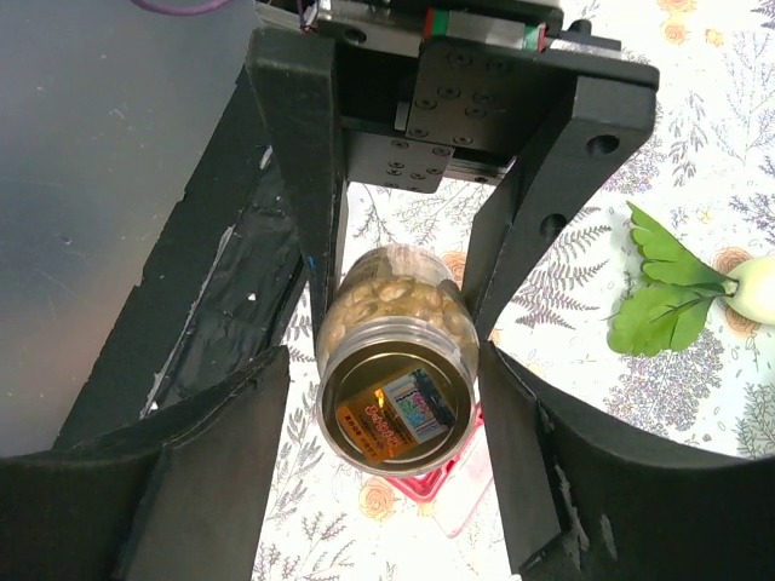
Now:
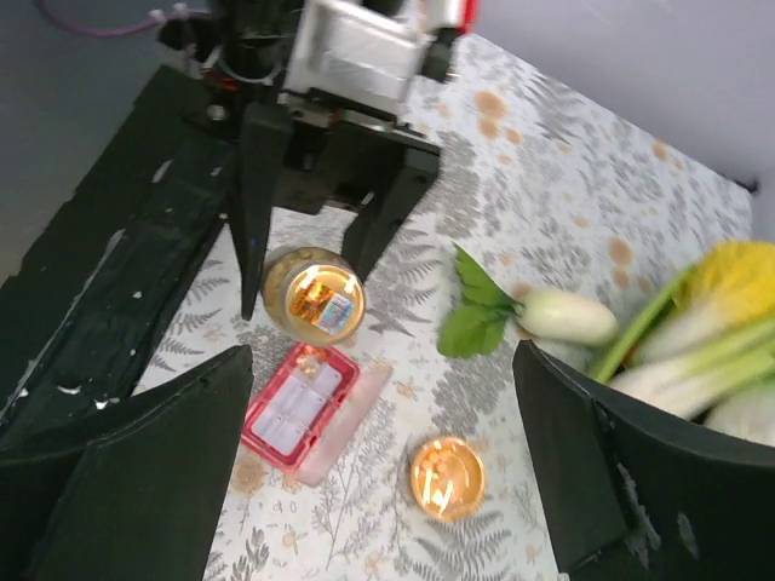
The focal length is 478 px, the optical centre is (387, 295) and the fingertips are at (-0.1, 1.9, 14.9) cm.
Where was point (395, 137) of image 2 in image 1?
[549, 56]
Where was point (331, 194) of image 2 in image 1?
[448, 163]
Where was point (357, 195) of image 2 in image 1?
[494, 161]
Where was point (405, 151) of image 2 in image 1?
[572, 86]
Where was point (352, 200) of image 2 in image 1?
[487, 167]
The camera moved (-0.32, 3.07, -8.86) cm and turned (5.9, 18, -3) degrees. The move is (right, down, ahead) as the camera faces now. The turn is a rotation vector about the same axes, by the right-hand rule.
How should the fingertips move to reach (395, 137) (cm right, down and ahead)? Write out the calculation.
Match in image 1: (549, 56)
Lens distortion: small
Corrected for the turn = (549, 56) rotated by (-5.9, -18, 3) degrees = (399, 130)
Parallax in y = 130 − 137 = -7 px, too small to triangulate
Depth ≈ 24.3 cm
Right of the camera = (x − centre x) × depth ÷ focal length = (395 − 387) × 24.3 ÷ 478 = 0.4 cm
Down from the camera = (y − centre y) × depth ÷ focal length = (137 − 295) × 24.3 ÷ 478 = -8.0 cm
From the fingertips = (right, down, depth) − fingertips = (0.4, -8.0, 24.3) − (-0.1, 1.9, 14.9) = (0.5, -9.9, 9.4) cm
Between the fingers? no
